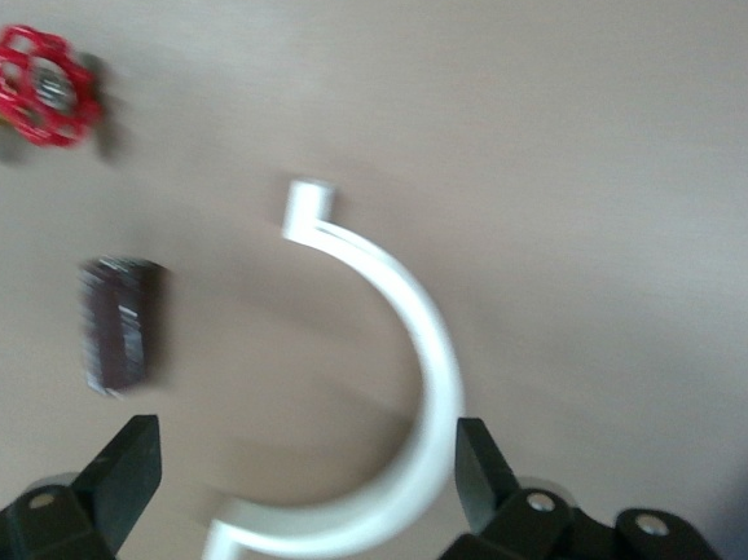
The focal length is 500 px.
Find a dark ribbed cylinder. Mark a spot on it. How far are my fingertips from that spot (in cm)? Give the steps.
Where the fingertips would meet: pixel (307, 444), depth ≈ 16.4 cm
Dark ribbed cylinder: pixel (118, 325), depth ≈ 24.3 cm
Forward = object depth − fingertip depth = 24.3 − 16.4 = 7.9 cm
Right of the fingertips ≈ -9.7 cm
Down from the fingertips ≈ -2.8 cm
Straight-line distance = √(forward² + right² + down²) = √(7.9² + (-9.7)² + (-2.8)²) = 12.8 cm
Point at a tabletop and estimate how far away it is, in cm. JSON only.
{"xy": [567, 95], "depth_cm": 21.5}
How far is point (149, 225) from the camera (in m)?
0.252
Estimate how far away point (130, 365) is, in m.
0.250
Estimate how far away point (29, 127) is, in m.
0.211
